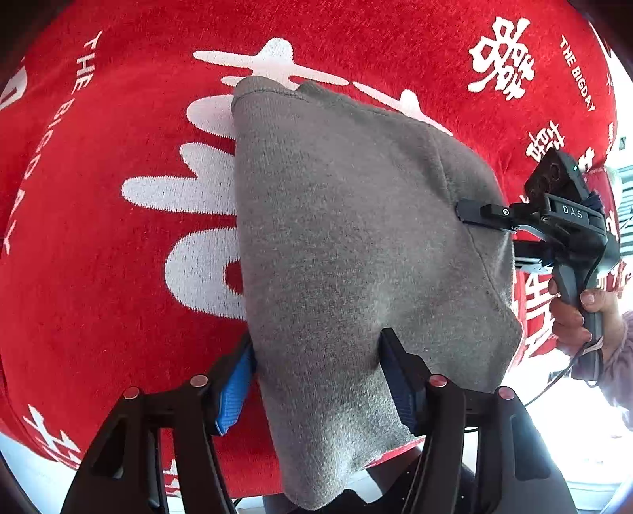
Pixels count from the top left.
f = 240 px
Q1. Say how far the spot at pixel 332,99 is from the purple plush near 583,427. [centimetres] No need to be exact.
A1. The camera can't see the purple plush from here.

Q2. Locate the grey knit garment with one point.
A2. 348,245

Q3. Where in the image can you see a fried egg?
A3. I'd need a view that shows the fried egg, and this one doesn't.

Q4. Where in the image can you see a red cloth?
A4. 110,245

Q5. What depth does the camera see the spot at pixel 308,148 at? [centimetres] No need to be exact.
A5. The spot at pixel 308,148 appears at a camera distance of 13 centimeters.

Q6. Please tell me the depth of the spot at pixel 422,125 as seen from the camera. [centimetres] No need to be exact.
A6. Along the camera's viewing axis, the spot at pixel 422,125 is 18 centimeters out.

